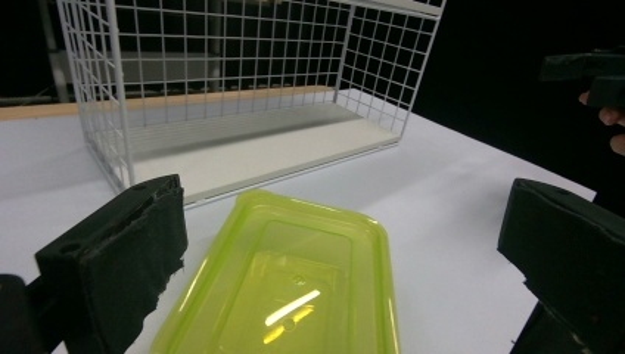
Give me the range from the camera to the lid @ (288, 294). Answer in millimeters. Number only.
227
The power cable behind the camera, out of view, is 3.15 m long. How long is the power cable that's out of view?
The power cable is 3.15 m long.
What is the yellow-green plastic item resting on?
On the white tabletop
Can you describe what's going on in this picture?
A translucent yellow-green plastic item with rounded corners lies on a white tabletop, between two dark gripper fingers. Behind it stands a white wire mesh rack with a flat white base. The background is mostly black, and part of a hand shows at the right edge beside a dark object.
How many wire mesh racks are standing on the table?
There is one wire mesh rack on the table.
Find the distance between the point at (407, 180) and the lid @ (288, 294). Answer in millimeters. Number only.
247
